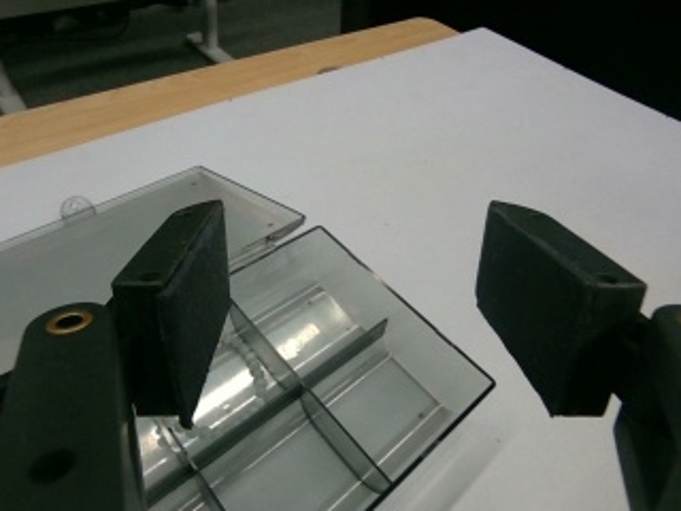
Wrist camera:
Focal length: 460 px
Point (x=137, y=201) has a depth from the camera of 30.9 cm.
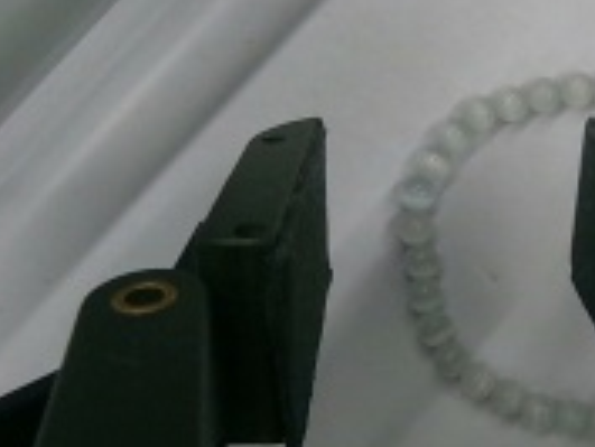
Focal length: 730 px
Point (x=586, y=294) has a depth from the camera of 9.7 cm.
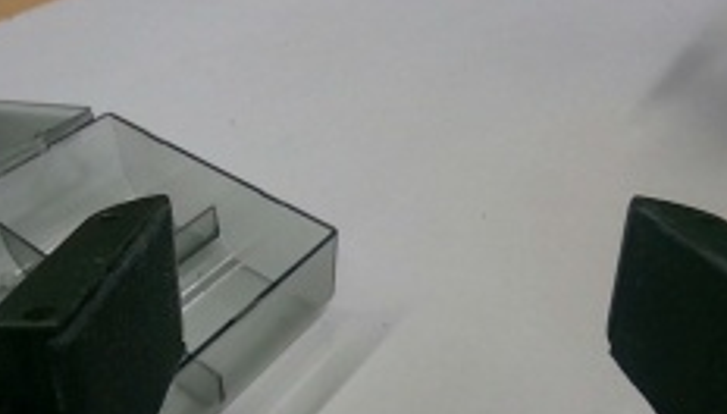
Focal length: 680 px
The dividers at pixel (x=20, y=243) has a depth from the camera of 25.4 cm.
